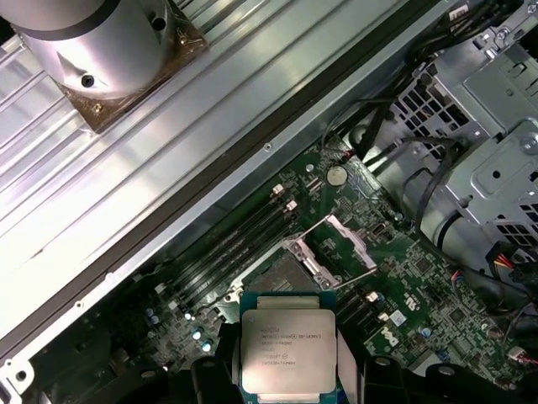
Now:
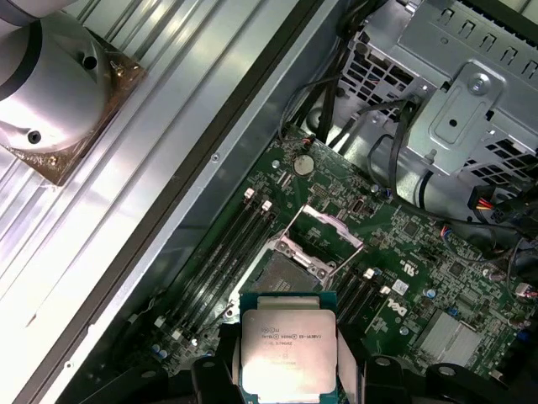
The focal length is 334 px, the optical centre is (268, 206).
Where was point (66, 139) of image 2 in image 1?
[116, 90]
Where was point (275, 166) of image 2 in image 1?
[308, 169]
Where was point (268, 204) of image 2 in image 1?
[293, 204]
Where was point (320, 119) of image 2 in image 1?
[363, 136]
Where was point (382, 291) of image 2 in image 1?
[380, 317]
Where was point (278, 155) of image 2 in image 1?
[314, 160]
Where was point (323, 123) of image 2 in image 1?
[365, 141]
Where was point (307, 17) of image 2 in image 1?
[390, 36]
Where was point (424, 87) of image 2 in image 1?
[477, 133]
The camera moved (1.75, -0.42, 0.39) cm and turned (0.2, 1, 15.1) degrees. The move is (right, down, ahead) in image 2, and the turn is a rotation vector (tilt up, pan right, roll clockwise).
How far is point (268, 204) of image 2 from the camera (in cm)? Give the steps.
Match in image 1: (293, 204)
Lens distortion: small
Corrected for the turn = (293, 204) rotated by (-0.2, -1, -15.1) degrees = (286, 199)
Shift in x = 286 − 268 = 18 px
Pixels from centre = 286 − 268 = 18 px
Depth = (focal length × move right − pixels from centre × move ahead) / shift = (334 × 1.75 − 18 × 0.39) / 18 = (584.5 − 7.02) / 18 = 577.48 / 18 = 32.1 cm
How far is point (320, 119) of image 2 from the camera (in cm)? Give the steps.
Match in image 1: (363, 136)
Lens distortion: small
Corrected for the turn = (363, 136) rotated by (-0.2, -1, -15.1) degrees = (336, 116)
Shift in x = 336 − 320 = 16 px
Pixels from centre = 336 − 268 = 68 px
Depth = (focal length × move right − pixels from centre × move ahead) / shift = (334 × 1.75 − 68 × 0.39) / 16 = (584.5 − 26.52) / 16 = 557.98 / 16 = 34.9 cm
